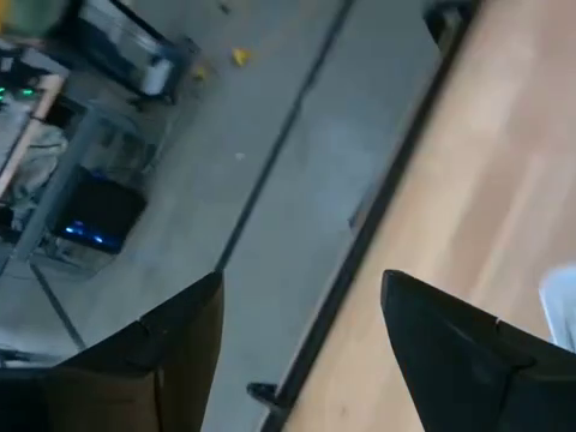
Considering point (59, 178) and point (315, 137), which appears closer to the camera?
point (315, 137)

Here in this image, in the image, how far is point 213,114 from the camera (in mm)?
2752

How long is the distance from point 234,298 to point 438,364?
6.198 ft

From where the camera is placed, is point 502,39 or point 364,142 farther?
point 364,142

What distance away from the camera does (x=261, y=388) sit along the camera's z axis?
548mm

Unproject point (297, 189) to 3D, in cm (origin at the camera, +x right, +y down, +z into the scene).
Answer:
(4.1, -13.4, 194.5)

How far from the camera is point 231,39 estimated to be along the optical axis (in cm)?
304.5

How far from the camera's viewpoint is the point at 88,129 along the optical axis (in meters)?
2.75

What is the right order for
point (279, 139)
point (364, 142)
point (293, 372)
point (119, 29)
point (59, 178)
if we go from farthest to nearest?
point (119, 29)
point (59, 178)
point (279, 139)
point (364, 142)
point (293, 372)

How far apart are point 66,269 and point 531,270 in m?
3.25

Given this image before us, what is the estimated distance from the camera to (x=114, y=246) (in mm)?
2824

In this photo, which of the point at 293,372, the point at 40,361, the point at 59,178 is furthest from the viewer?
the point at 40,361

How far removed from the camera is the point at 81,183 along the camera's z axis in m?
2.59

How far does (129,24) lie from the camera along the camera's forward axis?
3476mm

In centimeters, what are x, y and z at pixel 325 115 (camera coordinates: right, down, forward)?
(19.2, -51.7, 202.6)

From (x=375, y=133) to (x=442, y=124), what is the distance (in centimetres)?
124.4

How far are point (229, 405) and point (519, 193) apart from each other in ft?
5.11

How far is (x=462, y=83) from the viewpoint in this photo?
0.58 meters

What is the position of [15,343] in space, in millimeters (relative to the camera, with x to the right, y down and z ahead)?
(-2444, 1144, 3286)

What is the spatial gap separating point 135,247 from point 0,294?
2.51 m

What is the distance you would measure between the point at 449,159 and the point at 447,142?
2.8cm

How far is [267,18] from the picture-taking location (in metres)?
2.82
